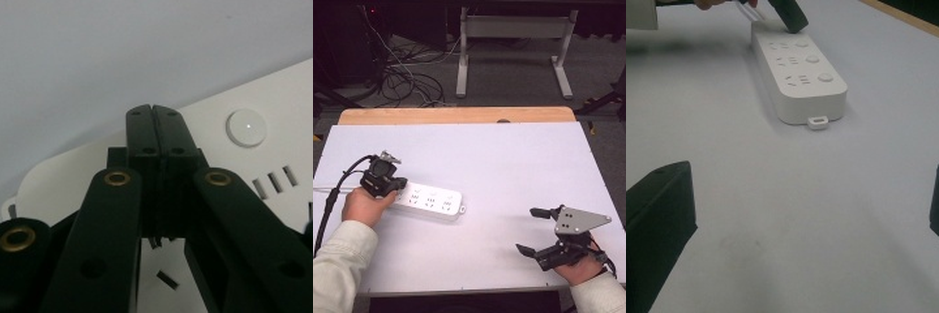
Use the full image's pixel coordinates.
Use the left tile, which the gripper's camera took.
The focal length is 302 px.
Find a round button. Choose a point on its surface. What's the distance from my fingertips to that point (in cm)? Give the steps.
Where the fingertips would meet: pixel (143, 133), depth ~ 10.8 cm
Round button: pixel (247, 128), depth ~ 11.5 cm
Ahead = object depth - fingertip depth = 11.5 - 10.8 = 0.7 cm
Right of the fingertips ~ 4.0 cm
Down from the fingertips ~ -0.3 cm
Distance = sqrt(ahead**2 + right**2 + down**2) = sqrt(0.7**2 + 4.0**2 + (-0.3)**2) = 4.1 cm
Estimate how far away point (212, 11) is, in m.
0.17
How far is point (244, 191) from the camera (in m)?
0.07
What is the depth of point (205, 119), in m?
0.12
